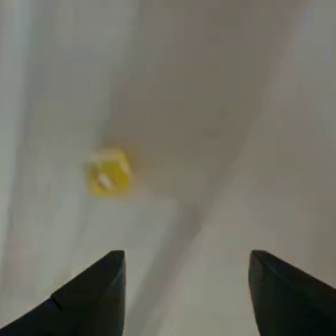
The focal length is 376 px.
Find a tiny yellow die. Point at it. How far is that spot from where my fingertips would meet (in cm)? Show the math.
Where the fingertips would meet: pixel (184, 268), depth ≈ 11.0 cm
Tiny yellow die: pixel (108, 173), depth ≈ 15.1 cm
Forward = object depth - fingertip depth = 15.1 - 11.0 = 4.1 cm
Right of the fingertips ≈ -2.7 cm
Down from the fingertips ≈ -3.1 cm
Total distance = sqrt(forward^2 + right^2 + down^2) = sqrt(4.1^2 + (-2.7)^2 + (-3.1)^2) = 5.8 cm
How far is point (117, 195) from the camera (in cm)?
15.5
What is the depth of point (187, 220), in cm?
15.7
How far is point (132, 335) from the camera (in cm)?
18.2
